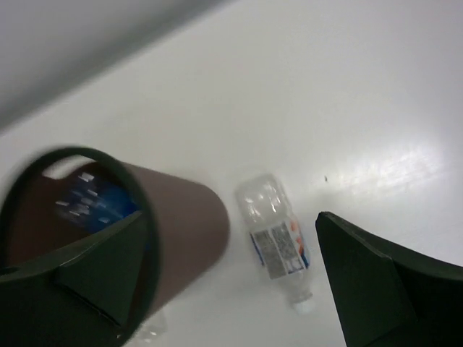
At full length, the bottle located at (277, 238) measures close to 215 millimetres.
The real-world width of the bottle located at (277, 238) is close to 66 millimetres.
